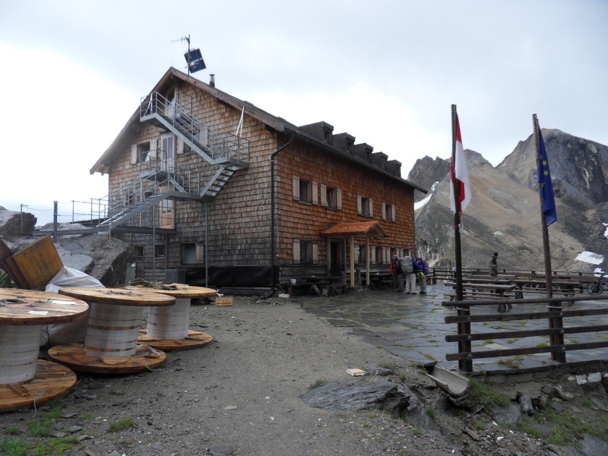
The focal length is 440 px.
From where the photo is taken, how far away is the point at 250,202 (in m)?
17.4

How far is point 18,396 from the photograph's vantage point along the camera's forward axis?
4.01 meters

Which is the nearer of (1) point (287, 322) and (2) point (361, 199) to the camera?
(1) point (287, 322)

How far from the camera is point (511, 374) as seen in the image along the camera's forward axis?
6227mm

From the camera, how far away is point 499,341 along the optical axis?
8.33 meters

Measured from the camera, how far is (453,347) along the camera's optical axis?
763cm

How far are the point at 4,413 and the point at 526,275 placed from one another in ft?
79.0

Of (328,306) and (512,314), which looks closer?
(512,314)

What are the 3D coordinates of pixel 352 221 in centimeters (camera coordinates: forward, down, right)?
(2177, -34, 240)

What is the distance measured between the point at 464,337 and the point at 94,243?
1279 centimetres

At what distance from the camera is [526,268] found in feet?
176

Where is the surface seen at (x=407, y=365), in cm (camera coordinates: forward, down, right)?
(627, 194, 146)

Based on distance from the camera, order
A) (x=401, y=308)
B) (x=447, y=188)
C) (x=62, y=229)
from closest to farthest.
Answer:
(x=401, y=308) < (x=62, y=229) < (x=447, y=188)

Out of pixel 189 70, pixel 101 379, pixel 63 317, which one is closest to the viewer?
pixel 63 317

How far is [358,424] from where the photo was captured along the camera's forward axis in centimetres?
408

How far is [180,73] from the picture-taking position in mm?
19766

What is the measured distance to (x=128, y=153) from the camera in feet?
71.5

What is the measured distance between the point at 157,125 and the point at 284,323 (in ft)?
43.0

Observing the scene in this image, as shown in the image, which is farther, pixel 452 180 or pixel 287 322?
pixel 287 322

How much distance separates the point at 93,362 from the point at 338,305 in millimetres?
9677

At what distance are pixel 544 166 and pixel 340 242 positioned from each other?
44.6 feet

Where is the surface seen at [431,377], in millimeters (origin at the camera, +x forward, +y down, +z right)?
(5777, 1945, 1667)

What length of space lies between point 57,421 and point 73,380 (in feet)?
2.56
